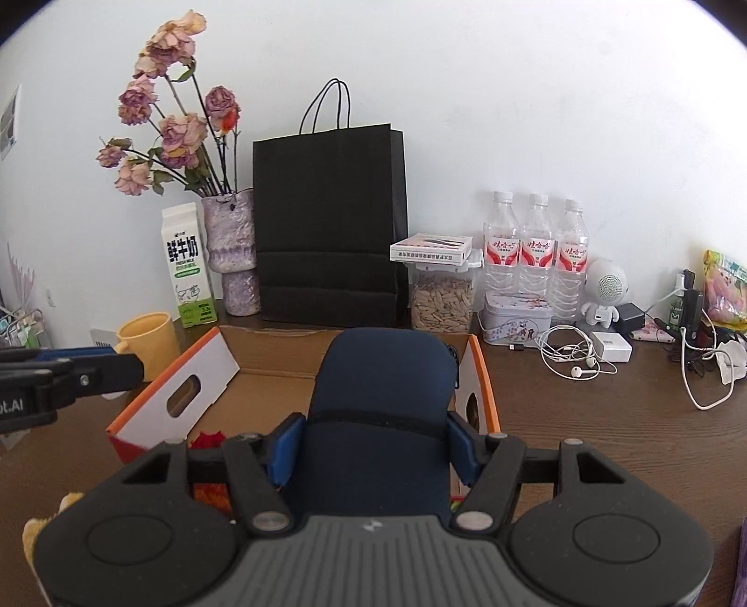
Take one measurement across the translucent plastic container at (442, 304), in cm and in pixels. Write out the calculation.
True size ≈ 9.6 cm
Edge pixels: (412, 295), (474, 289)
Size in pixels = √((474 − 412)² + (295 − 289)²) = 62 px
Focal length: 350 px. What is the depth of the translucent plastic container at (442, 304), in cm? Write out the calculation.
Distance from the camera = focal length × true size ÷ size in pixels = 350 × 9.6 ÷ 62 = 54.2 cm
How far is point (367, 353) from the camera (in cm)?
15.4
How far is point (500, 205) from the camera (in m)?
0.51
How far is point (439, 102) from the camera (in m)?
0.48
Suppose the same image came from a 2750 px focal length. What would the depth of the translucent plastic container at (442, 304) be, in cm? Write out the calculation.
Distance from the camera = focal length × true size ÷ size in pixels = 2750 × 9.6 ÷ 62 = 425.8 cm
